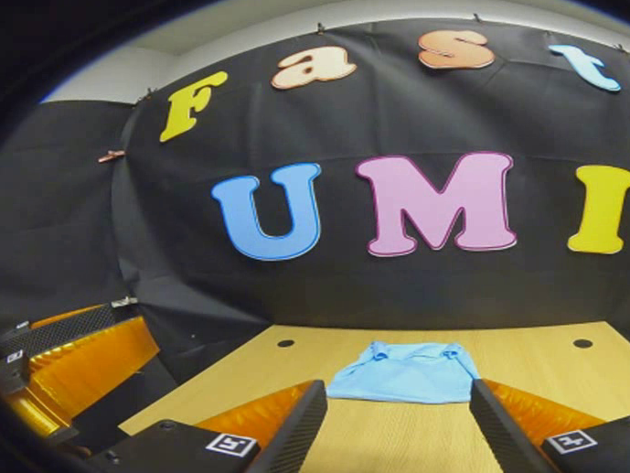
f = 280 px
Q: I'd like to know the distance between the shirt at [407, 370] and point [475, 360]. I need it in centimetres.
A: 18.2 centimetres
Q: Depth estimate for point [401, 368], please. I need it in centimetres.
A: 58.1 centimetres
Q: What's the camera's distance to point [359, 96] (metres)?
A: 0.617 metres
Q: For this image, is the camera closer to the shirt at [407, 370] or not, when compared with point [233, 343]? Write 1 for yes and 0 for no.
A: 1
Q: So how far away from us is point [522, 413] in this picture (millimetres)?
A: 66 millimetres
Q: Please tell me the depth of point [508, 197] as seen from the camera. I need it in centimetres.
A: 53.6 centimetres
